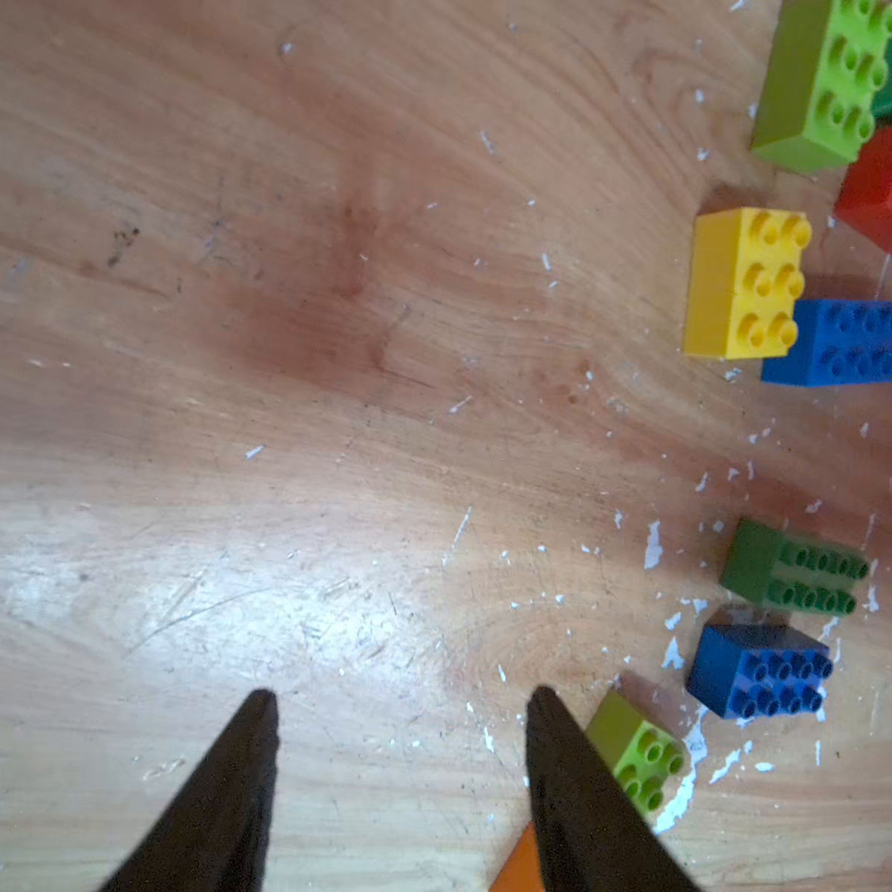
Vertical misalignment, gripper frame, to the lime brick at (638,754): how much and which way? Report lengths in inches. Roughly is fine. Return JSON. Positive means down. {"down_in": 4}
Would you say the lime brick at (638,754) is left or right of the gripper? Return JSON. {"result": "right"}
